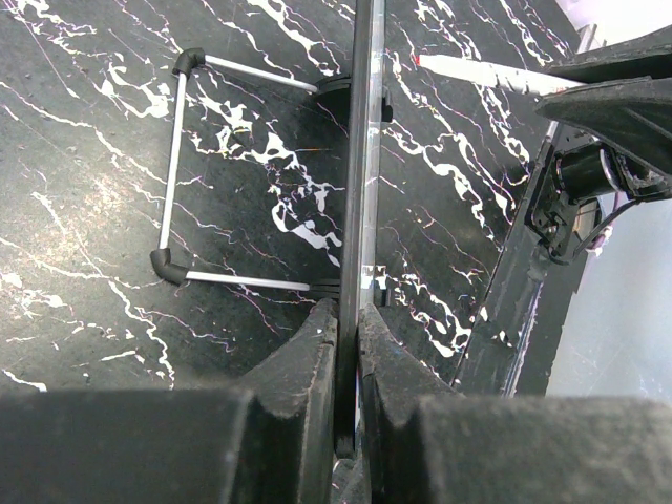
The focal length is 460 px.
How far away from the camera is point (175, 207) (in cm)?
29.0

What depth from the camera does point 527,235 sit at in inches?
19.09

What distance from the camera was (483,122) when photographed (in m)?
0.477

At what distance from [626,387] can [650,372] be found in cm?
7.3

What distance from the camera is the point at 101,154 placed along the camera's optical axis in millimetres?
272

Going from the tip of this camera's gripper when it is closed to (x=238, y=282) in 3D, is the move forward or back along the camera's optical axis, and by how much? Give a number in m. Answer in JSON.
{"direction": "forward", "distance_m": 0.154}

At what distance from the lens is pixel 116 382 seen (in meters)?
0.256

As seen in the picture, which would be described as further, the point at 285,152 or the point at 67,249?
the point at 285,152

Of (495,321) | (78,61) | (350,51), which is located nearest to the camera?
(78,61)

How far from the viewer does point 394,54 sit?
0.421 metres

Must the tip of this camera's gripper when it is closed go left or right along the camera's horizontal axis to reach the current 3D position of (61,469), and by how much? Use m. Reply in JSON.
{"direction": "left", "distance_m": 0.021}

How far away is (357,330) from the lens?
12.2cm

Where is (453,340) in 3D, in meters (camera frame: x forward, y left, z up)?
(0.401, -0.105, -0.079)

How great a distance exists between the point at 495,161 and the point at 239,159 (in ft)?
0.937

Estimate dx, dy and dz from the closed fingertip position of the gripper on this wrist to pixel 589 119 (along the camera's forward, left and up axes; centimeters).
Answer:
(6.0, -11.7, 8.2)

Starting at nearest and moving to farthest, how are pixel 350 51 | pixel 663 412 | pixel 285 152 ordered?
pixel 663 412, pixel 285 152, pixel 350 51

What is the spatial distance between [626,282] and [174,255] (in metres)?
0.579

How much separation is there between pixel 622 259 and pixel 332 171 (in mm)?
460

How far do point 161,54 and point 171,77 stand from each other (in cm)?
1.6

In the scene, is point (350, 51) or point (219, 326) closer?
point (219, 326)

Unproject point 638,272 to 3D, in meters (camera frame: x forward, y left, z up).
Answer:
(0.615, -0.425, -0.029)

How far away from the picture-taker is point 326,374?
0.089 meters

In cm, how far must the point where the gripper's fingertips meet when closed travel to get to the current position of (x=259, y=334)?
16.9

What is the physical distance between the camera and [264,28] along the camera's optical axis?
0.348 m

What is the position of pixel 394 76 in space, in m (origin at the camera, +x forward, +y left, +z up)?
(0.416, -0.054, 0.161)

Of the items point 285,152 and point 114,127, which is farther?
point 285,152

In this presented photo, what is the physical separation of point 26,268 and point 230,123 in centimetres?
15.3
